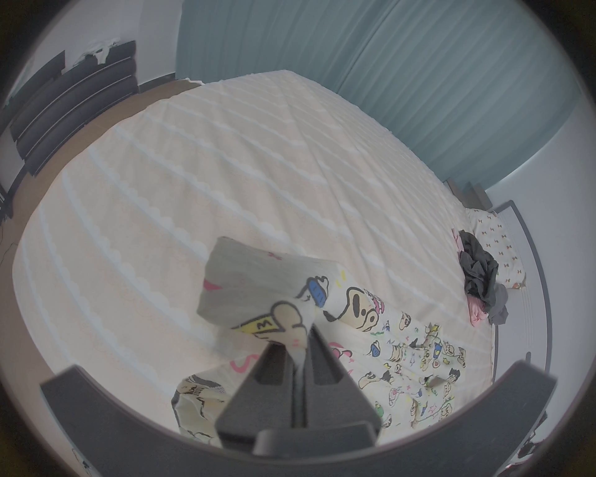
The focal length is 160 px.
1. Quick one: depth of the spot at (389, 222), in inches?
It's roughly 13.9 inches from the lens.
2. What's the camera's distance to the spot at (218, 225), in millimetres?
That's 199 millimetres.
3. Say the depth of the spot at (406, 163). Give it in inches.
Around 25.5 inches.
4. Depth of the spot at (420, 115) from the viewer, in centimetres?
Close to 83.8 centimetres.
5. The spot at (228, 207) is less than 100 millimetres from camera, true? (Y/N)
N
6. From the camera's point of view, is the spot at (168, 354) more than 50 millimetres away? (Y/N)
Y
